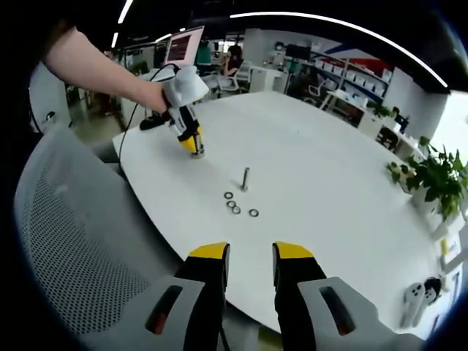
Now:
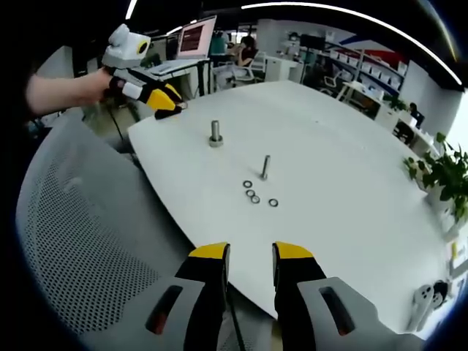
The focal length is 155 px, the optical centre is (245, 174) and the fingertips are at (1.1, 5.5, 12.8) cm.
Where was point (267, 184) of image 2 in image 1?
[247, 195]
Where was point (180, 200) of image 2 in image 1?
[163, 211]
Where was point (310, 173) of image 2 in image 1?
[291, 183]
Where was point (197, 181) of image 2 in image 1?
[179, 193]
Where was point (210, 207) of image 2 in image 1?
[192, 217]
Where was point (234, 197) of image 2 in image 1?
[215, 208]
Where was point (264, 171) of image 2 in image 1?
[244, 182]
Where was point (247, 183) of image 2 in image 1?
[228, 194]
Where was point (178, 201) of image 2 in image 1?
[161, 212]
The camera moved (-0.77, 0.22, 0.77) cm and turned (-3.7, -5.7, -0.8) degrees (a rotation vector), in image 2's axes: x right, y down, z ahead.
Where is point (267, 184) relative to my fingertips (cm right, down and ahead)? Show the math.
In image 1: (247, 195)
Lens distortion: small
With the camera's turn undone = (247, 195) rotated by (3.7, 5.7, 0.8) degrees = (262, 185)
Parallax in x = 262 - 267 = -5 px, too small to triangulate
Estimated depth ~ 31.2 cm
Right of the camera = (x - centre x) * depth / focal length = (267 - 245) * 31.2 / 155 = 4.4 cm
Down from the camera = (y - centre y) * depth / focal length = (184 - 174) * 31.2 / 155 = 2.0 cm
Offset = (right, down, depth) - fingertips = (4.4, 2.0, 31.2) - (1.1, 5.5, 12.8) = (3.3, -3.5, 18.4) cm
Between the fingers? no
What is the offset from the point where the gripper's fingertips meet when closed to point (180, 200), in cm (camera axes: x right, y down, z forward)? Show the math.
In image 1: (163, 211)
Lens distortion: too large to triangulate
Estimated depth ~ 27.2 cm
Right of the camera ~ -12.2 cm
Down from the camera ~ 4.9 cm
Offset = (right, down, depth) - fingertips = (-12.2, 4.9, 27.2) - (1.1, 5.5, 12.8) = (-13.3, -0.6, 14.4) cm
Between the fingers? no
